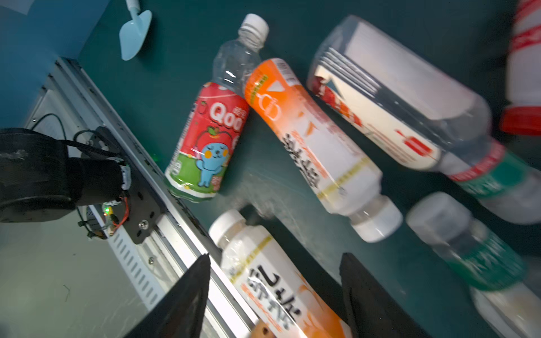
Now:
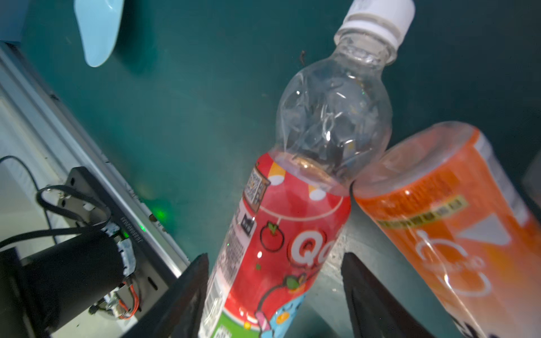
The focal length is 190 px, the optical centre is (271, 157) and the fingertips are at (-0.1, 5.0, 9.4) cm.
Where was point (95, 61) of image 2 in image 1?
[127, 57]
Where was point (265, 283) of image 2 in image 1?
[198, 130]
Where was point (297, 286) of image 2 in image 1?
[215, 134]
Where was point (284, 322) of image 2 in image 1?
[210, 158]
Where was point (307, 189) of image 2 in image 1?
[218, 85]
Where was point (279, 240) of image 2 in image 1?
[205, 108]
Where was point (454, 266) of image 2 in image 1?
[270, 106]
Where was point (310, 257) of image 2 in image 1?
[220, 117]
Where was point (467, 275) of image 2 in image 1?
[274, 109]
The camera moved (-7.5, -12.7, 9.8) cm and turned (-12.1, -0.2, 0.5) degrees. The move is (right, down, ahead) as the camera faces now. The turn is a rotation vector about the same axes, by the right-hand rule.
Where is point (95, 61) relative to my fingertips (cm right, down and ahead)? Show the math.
Match in image 1: (127, 57)
Lens distortion: small, but non-square pixels can throw off triangulation
Estimated depth ≈ 17.1 cm
Right of the camera ≈ -16.0 cm
Down from the camera ≈ -8.1 cm
From the fingertips = (right, down, depth) − fingertips = (-16.0, -8.1, 17.1) − (-0.1, 5.0, 9.4) = (-15.9, -13.1, 7.7) cm
Between the fingers? no
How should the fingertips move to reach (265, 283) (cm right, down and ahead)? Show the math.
Match in image 1: (198, 130)
Lens distortion: small
Corrected for the turn = (198, 130) rotated by (12.1, 0.2, -0.5) degrees = (194, 88)
Shift in y = 88 − 283 = -195 px
Pixels from centre = 88 − 157 = -69 px
Depth = (focal length × move down − pixels from centre × move ahead) / shift = (190 × (-12.7) − (-69) × 9.8) / (-195) = (-2413 − (-676.2)) / (-195) = -1736.8 / (-195) = 8.9 cm
Right of the camera ≈ -0.3 cm
Down from the camera ≈ 5.5 cm
From the fingertips = (right, down, depth) − fingertips = (-0.3, 5.5, 8.9) − (-0.1, 5.0, 9.4) = (-0.2, 0.5, -0.5) cm
Between the fingers? yes
